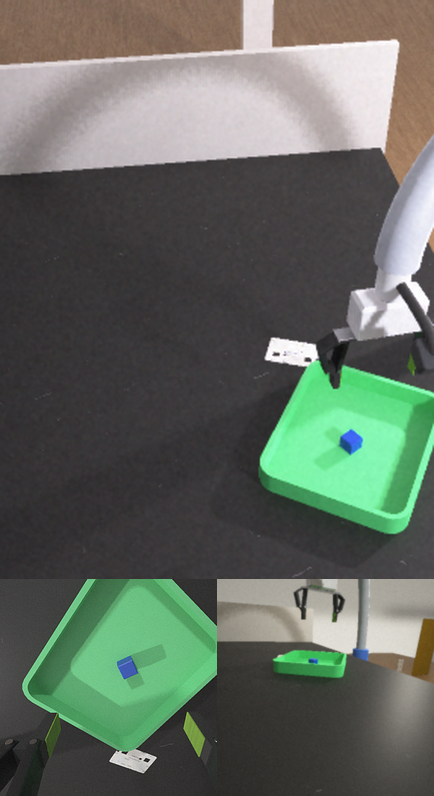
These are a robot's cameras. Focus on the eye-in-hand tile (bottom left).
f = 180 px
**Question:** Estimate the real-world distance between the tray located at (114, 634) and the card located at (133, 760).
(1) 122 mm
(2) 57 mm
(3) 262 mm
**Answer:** (3) 262 mm

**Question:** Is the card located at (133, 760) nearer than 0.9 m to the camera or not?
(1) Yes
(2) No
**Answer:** (1) Yes

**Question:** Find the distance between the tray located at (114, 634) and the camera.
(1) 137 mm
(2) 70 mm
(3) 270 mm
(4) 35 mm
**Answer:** (3) 270 mm

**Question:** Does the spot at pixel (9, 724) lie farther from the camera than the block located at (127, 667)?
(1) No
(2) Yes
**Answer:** (2) Yes

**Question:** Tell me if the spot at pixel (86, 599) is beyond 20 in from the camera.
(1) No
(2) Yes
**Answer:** (1) No

